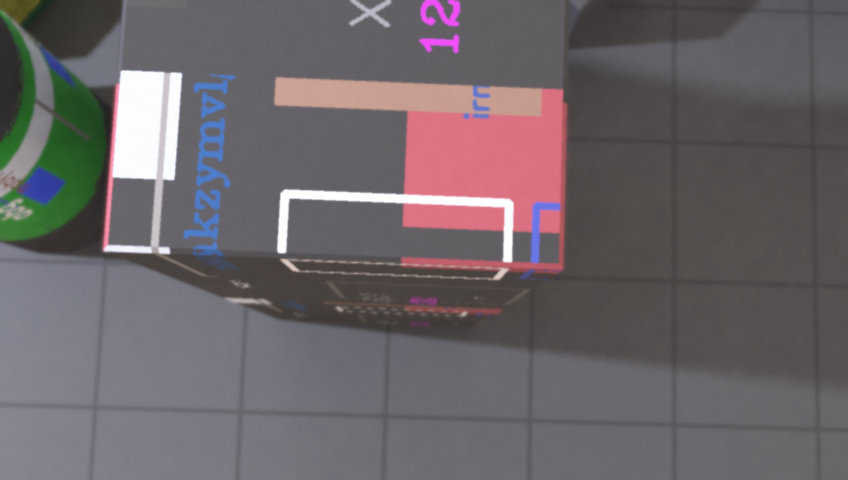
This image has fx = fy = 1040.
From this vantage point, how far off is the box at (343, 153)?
approx. 159 millimetres
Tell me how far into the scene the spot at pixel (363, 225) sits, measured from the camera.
approx. 158 millimetres
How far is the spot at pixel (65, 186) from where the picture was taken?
approx. 308 millimetres
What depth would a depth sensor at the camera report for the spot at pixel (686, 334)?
approx. 368 millimetres
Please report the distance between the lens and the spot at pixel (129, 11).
approx. 162 millimetres
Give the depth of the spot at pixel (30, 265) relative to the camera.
approx. 369 millimetres
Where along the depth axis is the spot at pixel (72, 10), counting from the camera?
approx. 380 millimetres
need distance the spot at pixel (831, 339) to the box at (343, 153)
approx. 266 millimetres
